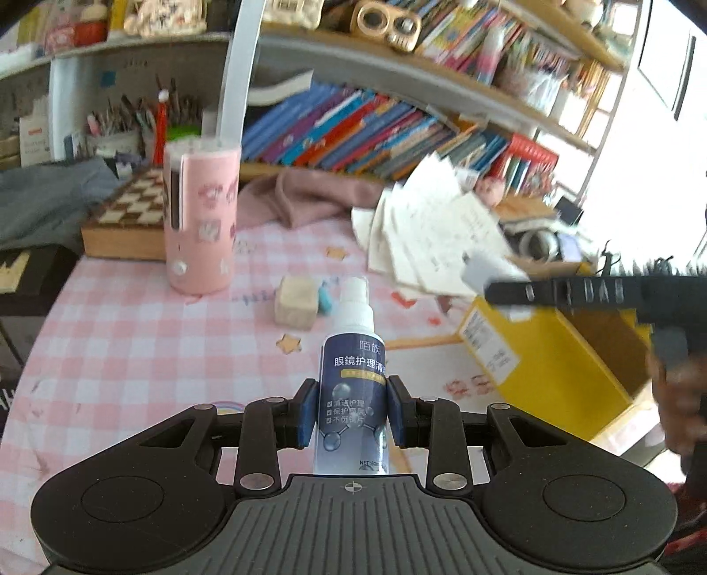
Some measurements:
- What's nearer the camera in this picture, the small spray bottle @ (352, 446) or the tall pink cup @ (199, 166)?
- The small spray bottle, it seems.
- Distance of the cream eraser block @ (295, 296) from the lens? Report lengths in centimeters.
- Somewhere near 34.9 cm.
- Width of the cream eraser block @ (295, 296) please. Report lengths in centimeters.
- It measures about 4.6 cm.
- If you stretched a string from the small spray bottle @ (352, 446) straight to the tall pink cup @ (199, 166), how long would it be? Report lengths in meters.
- Looks like 0.270 m.
